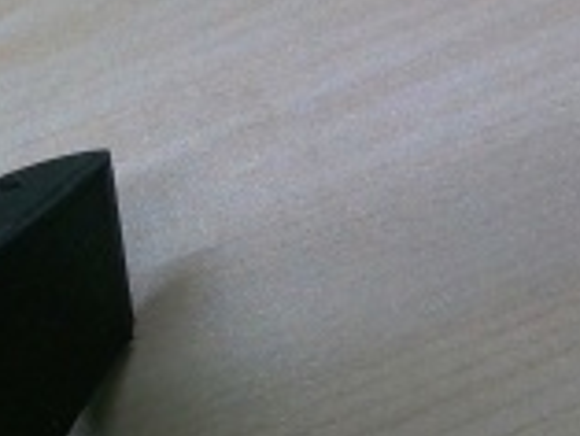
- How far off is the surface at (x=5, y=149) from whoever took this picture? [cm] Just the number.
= 15.4
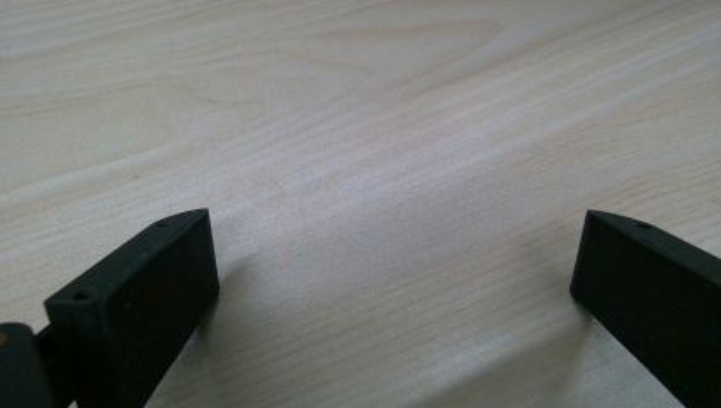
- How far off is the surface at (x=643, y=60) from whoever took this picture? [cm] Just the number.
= 18.5
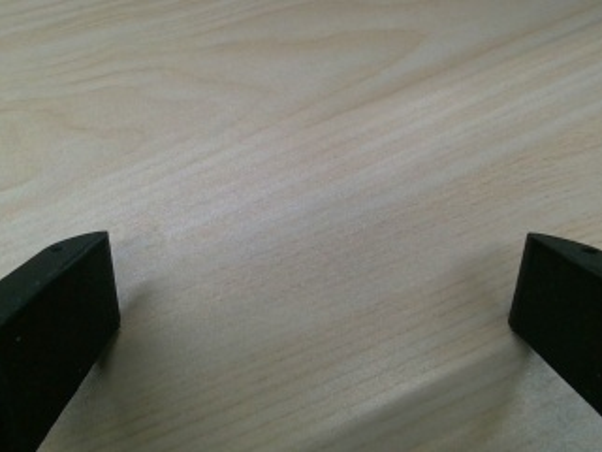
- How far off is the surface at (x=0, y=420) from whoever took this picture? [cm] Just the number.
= 5.9
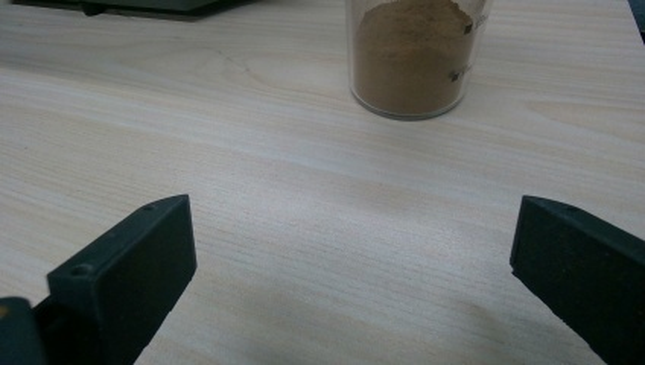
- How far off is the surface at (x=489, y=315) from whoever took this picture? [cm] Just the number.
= 14.6
